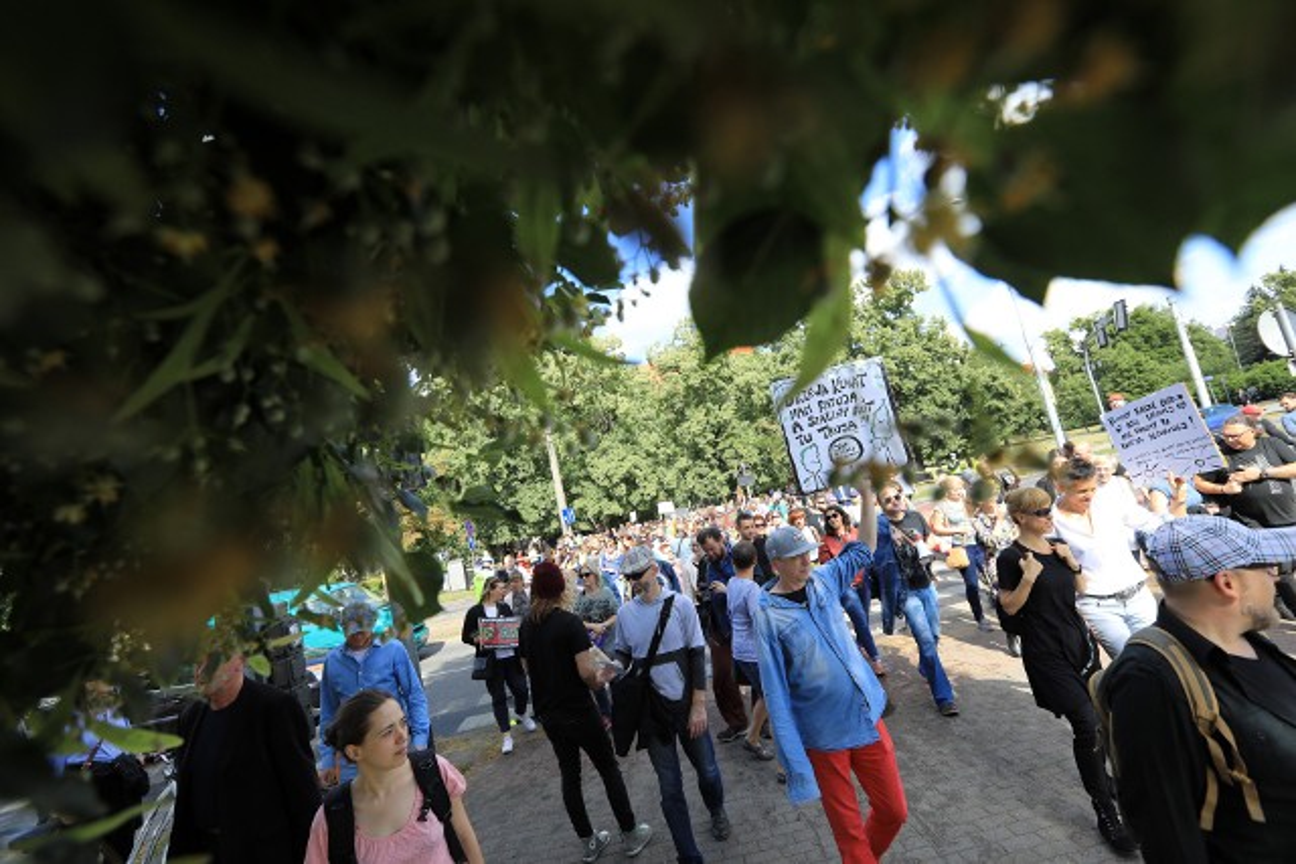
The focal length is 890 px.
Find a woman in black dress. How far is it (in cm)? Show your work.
Pixel: (1056, 642)
Endpoints: (1015, 492), (1116, 848)
Size in pixels = √((1116 - 1015)² + (848 - 492)²) = 370 px
Real size ≈ 162.5 cm
Distance = focal length × real size / size in pixels = 890 × 162.5 / 370 = 390.9 cm
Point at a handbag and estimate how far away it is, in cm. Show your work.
Pixel: (634, 690)
Endpoints: (616, 753), (671, 595)
Size in pixels = √((671 - 616)² + (753 - 595)²) = 167 px
Real size ≈ 84.9 cm
Distance = focal length × real size / size in pixels = 890 × 84.9 / 167 = 452.5 cm
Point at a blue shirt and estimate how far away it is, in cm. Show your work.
Pixel: (817, 672)
Endpoints: (813, 800), (821, 567)
Size in pixels = √((821 - 813)² + (800 - 567)²) = 233 px
Real size ≈ 96.5 cm
Distance = focal length × real size / size in pixels = 890 × 96.5 / 233 = 368.6 cm
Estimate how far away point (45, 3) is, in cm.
91.8
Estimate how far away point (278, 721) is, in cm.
327.2
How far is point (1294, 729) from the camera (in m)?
2.27
